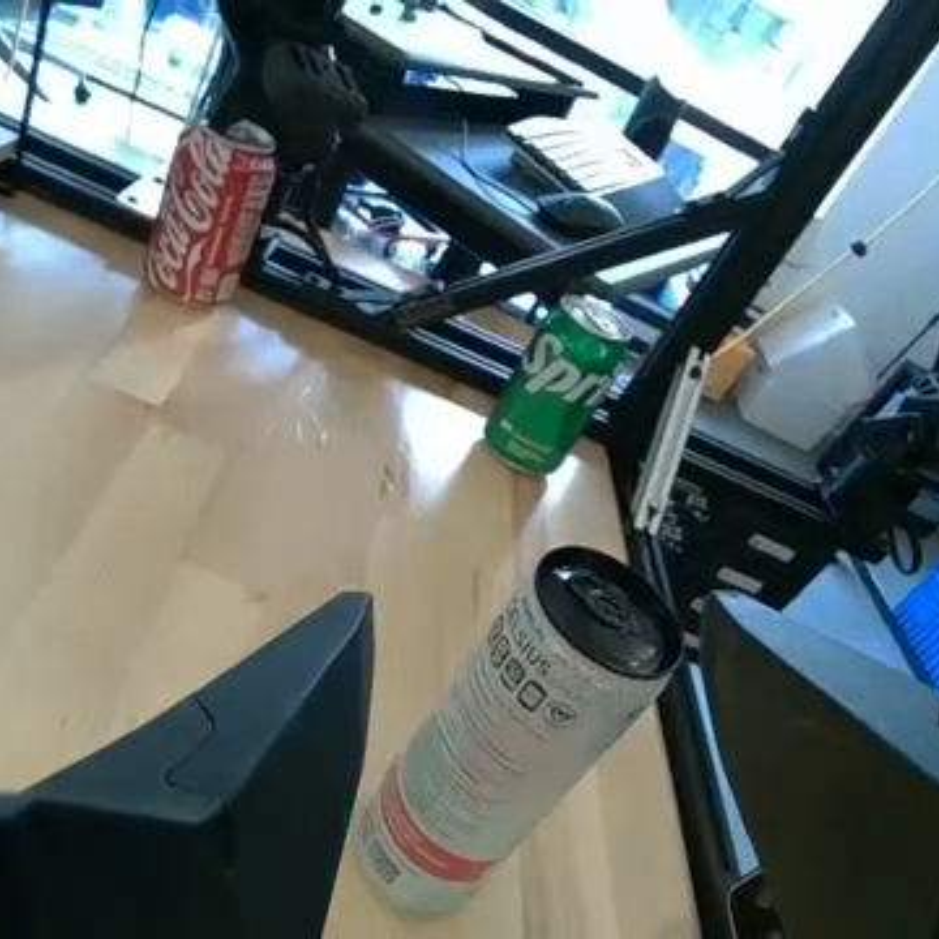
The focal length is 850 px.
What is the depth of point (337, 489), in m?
0.519
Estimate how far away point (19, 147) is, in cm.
61.7
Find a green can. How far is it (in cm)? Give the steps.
Pixel: (556, 389)
Edge pixels: (511, 466), (604, 306)
Size in pixels = √((604 − 511)² + (466 − 306)²) = 185 px
Actual size ≈ 13.2 cm
Depth = focal length × actual size ÷ size in pixels = 850 × 13.2 ÷ 185 = 60.6 cm
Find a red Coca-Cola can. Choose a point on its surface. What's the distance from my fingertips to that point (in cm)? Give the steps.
Where the fingertips would meet: pixel (534, 626), depth ≈ 11.0 cm
Red Coca-Cola can: pixel (220, 181), depth ≈ 55.2 cm
Ahead = object depth − fingertip depth = 55.2 − 11.0 = 44.2 cm
Right of the fingertips ≈ -16.5 cm
Down from the fingertips ≈ -21.4 cm
Distance = √(ahead² + right² + down²) = √(44.2² + (-16.5)² + (-21.4)²) = 51.8 cm
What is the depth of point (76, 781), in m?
0.060
